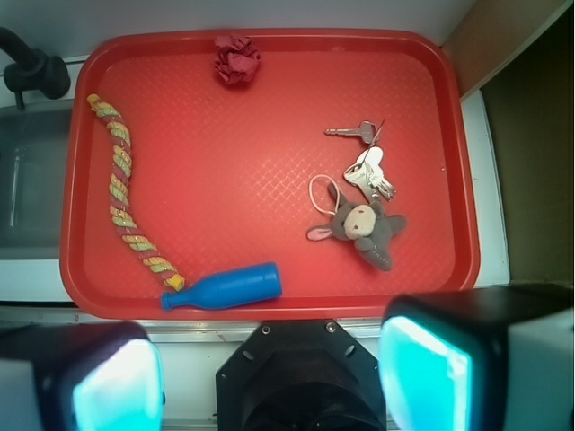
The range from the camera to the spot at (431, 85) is 12.3 inches.
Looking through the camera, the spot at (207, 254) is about 11.4 inches away.
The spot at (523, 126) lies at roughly 10.5 inches from the camera.
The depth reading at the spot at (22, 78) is 11.2 inches.
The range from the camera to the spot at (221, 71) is 11.7 inches.
